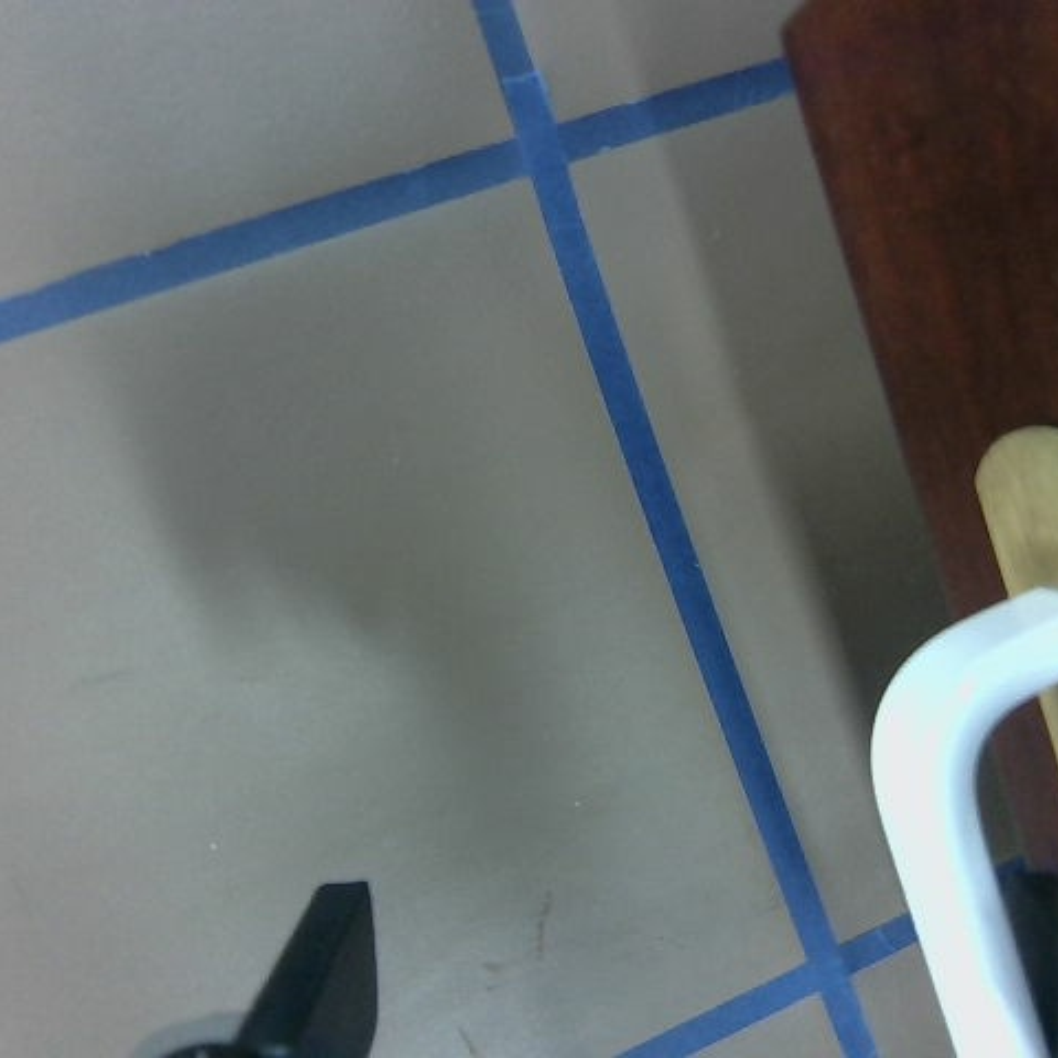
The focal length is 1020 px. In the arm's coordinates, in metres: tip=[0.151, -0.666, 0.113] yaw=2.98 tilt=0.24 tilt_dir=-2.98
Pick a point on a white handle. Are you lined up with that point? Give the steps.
White handle: pixel (968, 818)
Spot straight below the gripper: (552, 735)
Gap right in the picture ~ 0.033 m
Gap up in the picture ~ 0.019 m, ignoring height (the point only appears below the landing spot because of the viewpoint)
Picture right, in the arm's axes = (cos(yaw), sin(yaw)) = (cos(2.98), sin(2.98)) = (-0.987, 0.161)
Picture up, in the arm's axes = (-sin(yaw), cos(yaw)) = (-0.161, -0.987)
Move = gap right * picture right + gap up * picture up = 0.033 * (-0.987, 0.161) + 0.019 * (-0.161, -0.987) = (-0.036, -0.013) m
New position = tip + move = (0.151, -0.666) + (-0.036, -0.013) = (0.115, -0.679) m
Distance to move = sqrt((-0.036)**2 + (-0.013)**2) = 0.038 m
Lined up (within 0.02 m)? 0.038 >= 0.02, so no
